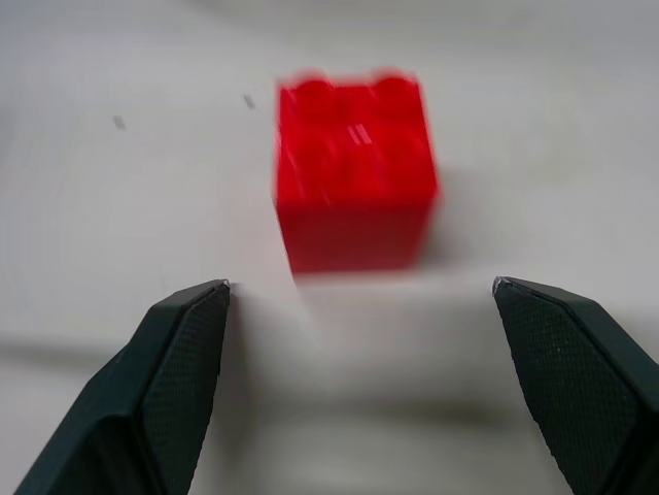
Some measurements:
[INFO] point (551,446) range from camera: 78 mm
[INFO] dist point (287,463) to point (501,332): 56 mm
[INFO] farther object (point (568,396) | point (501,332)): point (501,332)
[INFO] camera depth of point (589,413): 67 mm
